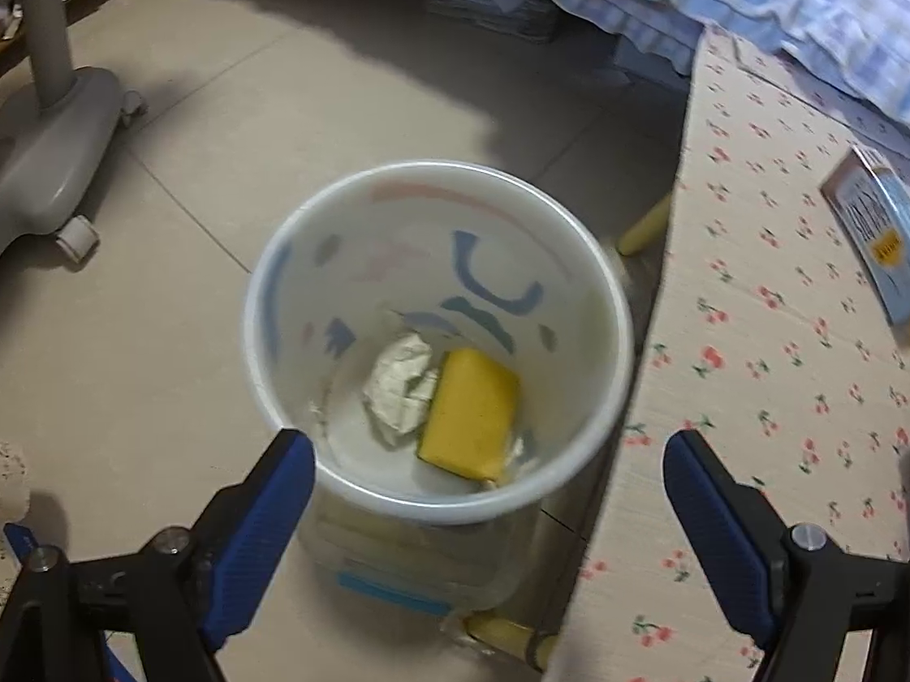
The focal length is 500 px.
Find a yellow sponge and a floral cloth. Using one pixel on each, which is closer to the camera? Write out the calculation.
Yellow sponge: at (474, 404), depth ≈ 35.0 cm
Floral cloth: at (772, 349), depth ≈ 23.5 cm
Comparison: 23.5 < 35.0
Closer to the camera: floral cloth
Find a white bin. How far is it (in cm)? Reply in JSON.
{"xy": [447, 250], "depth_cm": 32.6}
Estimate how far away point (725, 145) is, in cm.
31.0
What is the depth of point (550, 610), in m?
0.43
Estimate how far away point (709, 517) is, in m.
0.08
